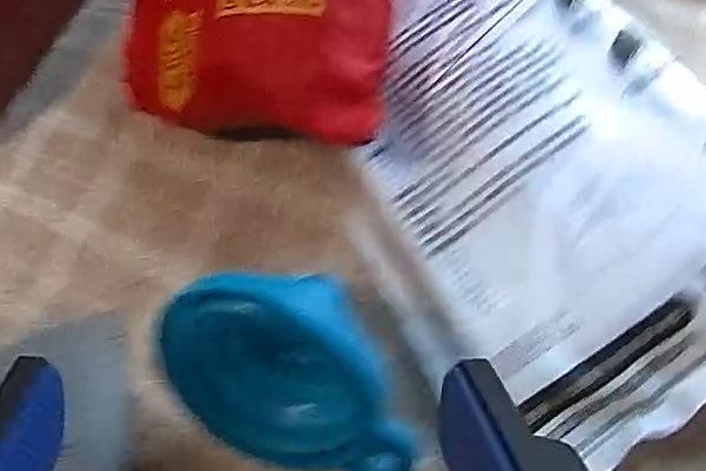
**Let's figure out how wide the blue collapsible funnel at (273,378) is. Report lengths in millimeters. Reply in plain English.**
Probably around 63 millimeters.

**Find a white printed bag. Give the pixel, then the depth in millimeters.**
(586,153), 186 millimeters

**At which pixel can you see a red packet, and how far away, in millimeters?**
(262,9), 211 millimeters

